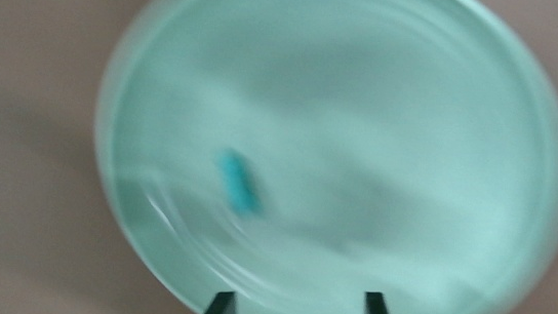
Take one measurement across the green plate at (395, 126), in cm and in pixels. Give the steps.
True size ≈ 23.8 cm
Edge pixels: (127, 32), (540, 276)
Size in the image = √((540 − 127)² + (276 − 32)²) = 480 px
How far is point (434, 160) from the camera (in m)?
0.185
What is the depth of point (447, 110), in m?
0.174
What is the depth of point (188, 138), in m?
0.191
